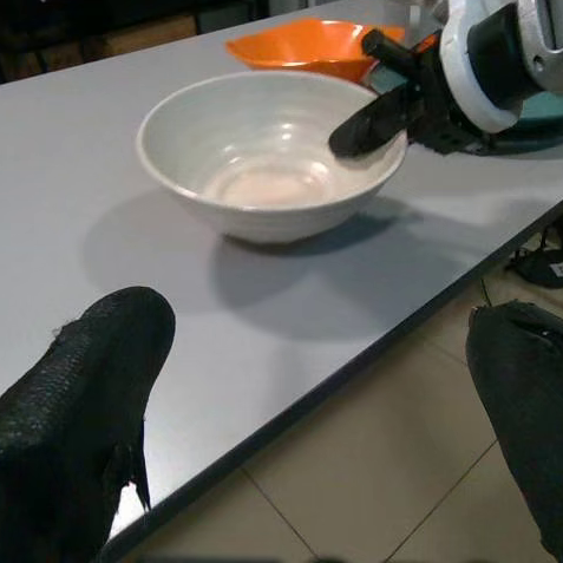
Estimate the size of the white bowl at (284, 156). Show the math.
True size ~ 15.3 cm
Edges: (139, 156), (403, 156)
Apparent size = 403 - 139 = 264 px
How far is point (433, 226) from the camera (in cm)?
33.4
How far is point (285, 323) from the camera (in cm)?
27.1
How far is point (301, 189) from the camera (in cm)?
34.4
